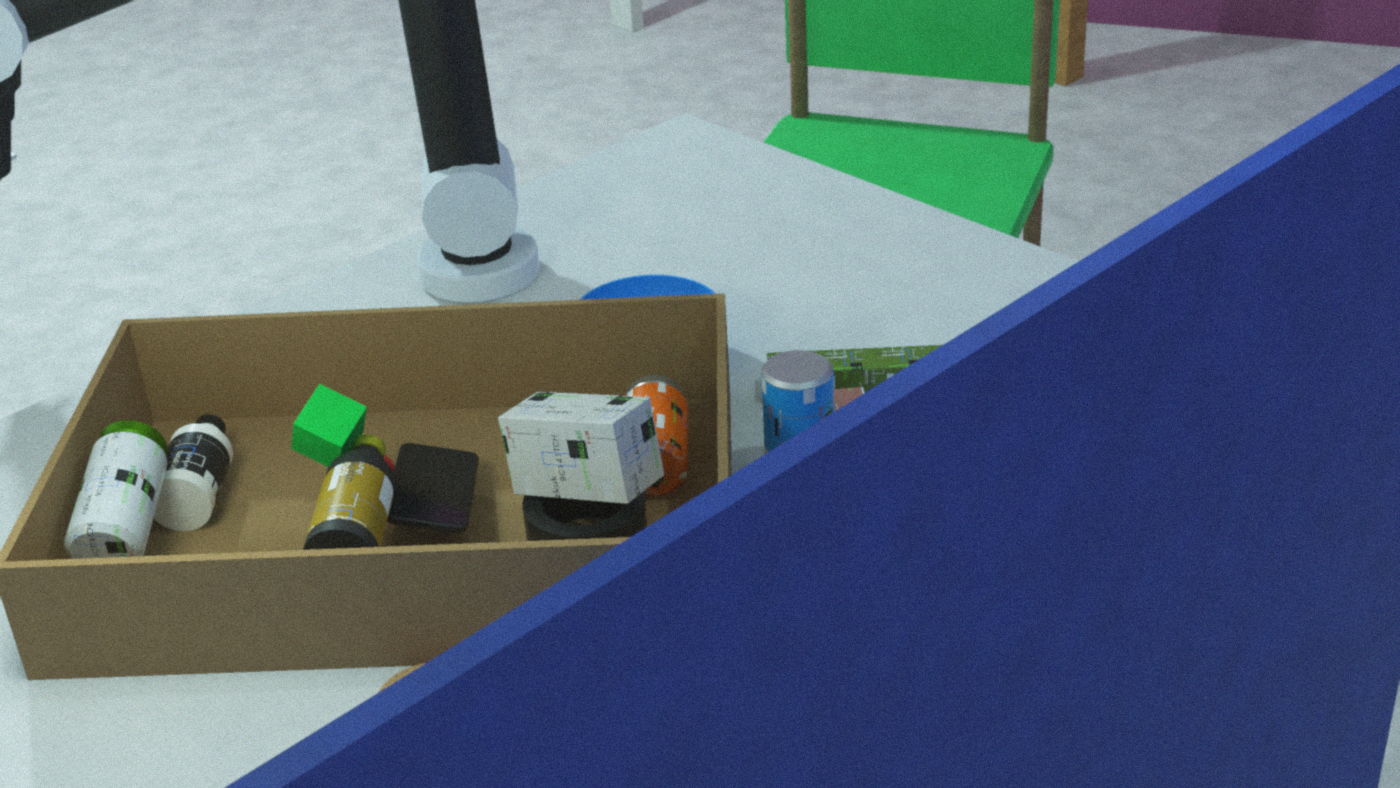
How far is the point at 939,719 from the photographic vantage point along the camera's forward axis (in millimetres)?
1292

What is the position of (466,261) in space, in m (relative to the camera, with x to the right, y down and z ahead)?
(-0.262, -0.149, 2.068)

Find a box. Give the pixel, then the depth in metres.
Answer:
[582,446], 1.592 metres

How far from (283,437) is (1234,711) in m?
0.96

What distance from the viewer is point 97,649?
1543mm

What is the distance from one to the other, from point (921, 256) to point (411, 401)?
2.021 ft

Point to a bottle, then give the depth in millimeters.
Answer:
(193, 474), 1705 millimeters

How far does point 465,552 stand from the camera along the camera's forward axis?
4.875ft

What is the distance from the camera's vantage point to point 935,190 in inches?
106.12

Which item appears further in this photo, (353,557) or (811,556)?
(353,557)

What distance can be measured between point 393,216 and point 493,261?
172.1 centimetres

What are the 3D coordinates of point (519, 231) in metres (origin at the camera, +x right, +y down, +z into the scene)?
(-0.209, -0.188, 2.133)

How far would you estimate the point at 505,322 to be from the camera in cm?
182.4

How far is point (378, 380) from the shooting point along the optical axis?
1.86 meters

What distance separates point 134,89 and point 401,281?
2.53 meters

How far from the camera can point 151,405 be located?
6.162 feet

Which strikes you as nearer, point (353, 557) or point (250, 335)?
point (353, 557)

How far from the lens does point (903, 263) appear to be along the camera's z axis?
2.09m

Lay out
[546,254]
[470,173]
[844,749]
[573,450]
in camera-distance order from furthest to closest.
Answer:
1. [546,254]
2. [470,173]
3. [573,450]
4. [844,749]
